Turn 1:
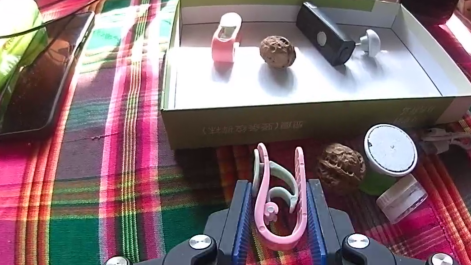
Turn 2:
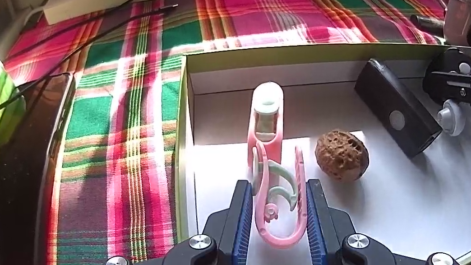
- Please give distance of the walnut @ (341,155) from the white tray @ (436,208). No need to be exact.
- 7 centimetres
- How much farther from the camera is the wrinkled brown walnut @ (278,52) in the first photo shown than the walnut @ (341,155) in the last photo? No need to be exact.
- 7 centimetres
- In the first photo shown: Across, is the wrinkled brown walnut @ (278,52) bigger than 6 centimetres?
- no
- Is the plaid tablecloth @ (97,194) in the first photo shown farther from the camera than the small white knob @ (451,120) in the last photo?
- no
